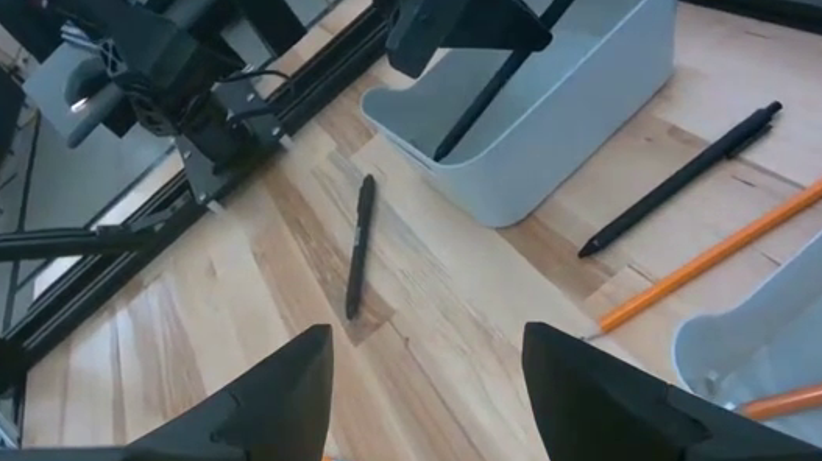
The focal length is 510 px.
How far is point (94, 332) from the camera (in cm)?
56.6
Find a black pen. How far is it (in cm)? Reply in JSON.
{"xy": [746, 133], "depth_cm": 29.7}
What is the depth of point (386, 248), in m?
0.41
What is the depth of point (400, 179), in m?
0.44
